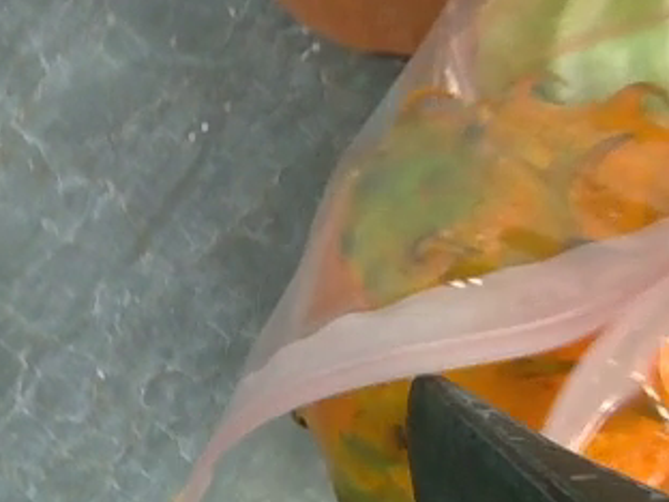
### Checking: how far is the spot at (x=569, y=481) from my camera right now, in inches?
Close to 4.1 inches.

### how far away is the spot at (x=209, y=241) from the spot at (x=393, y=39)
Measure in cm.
approx 11.6 centimetres

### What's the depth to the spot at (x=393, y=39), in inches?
Around 15.2 inches.

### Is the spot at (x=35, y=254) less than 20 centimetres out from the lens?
no

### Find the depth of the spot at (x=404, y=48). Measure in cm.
I'd estimate 39.9 centimetres.

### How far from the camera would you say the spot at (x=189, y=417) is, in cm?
The spot at (x=189, y=417) sits about 40.0 centimetres away.

